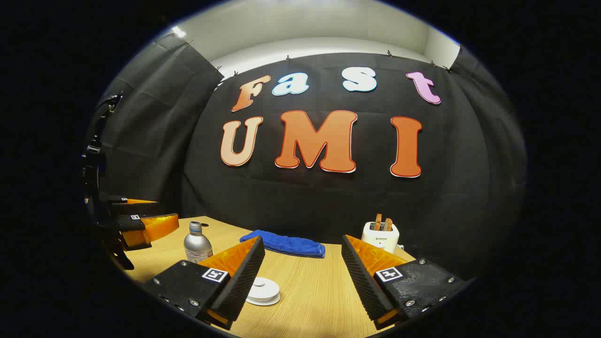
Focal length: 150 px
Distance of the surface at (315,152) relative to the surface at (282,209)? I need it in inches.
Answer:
about 13.0 inches
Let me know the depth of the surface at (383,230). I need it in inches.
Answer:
about 16.6 inches
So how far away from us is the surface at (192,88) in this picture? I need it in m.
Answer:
about 0.754 meters
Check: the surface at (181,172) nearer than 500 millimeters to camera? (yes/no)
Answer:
no
